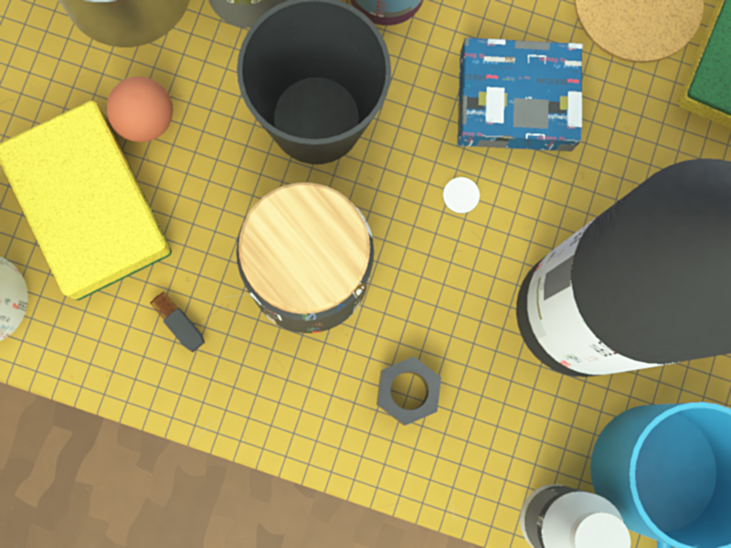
How far is the nut @ (429,383) from where the picture was taken?
Options: 0.638 m | 0.293 m
Answer: 0.638 m
I'd like the distance from the camera to the plug @ (178,322).
Options: 0.647 m | 0.394 m
Answer: 0.647 m
Give me the direct distance from the spot at pixel (103,341) to the sponge @ (82,201).
Options: 0.046 m | 0.093 m | 0.022 m | 0.011 m
Answer: 0.093 m
What is the distance between the camera and the sponge @ (82,201)?
Options: 0.637 m | 0.371 m
Answer: 0.637 m
How far is the ball @ (140,109) located from the nut @ (429,383)?
Options: 0.072 m | 0.039 m | 0.136 m | 0.255 m
Answer: 0.255 m
Please report the distance between the lens and the ball @ (140,109).
Options: 0.375 m | 0.221 m | 0.636 m | 0.130 m
Answer: 0.636 m
